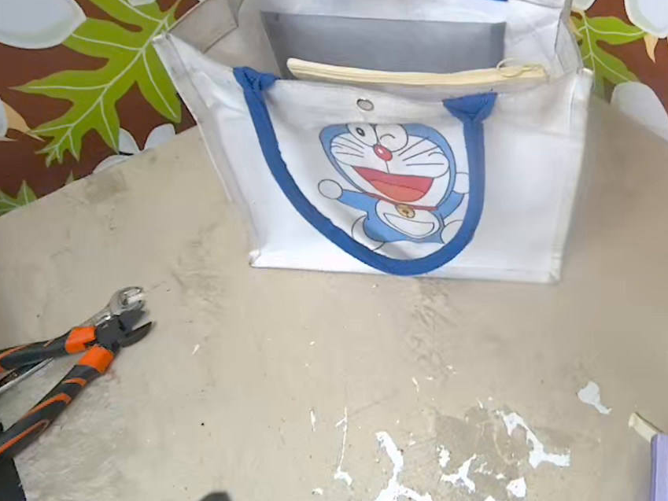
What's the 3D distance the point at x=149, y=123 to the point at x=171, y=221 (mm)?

190

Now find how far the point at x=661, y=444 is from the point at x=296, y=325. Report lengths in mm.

339

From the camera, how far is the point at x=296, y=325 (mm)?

539

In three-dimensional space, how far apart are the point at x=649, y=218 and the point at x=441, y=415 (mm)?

309

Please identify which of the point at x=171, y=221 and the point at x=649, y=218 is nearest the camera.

point at x=649, y=218

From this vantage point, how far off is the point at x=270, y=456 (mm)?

472

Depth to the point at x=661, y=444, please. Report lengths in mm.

369

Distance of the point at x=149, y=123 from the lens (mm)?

784

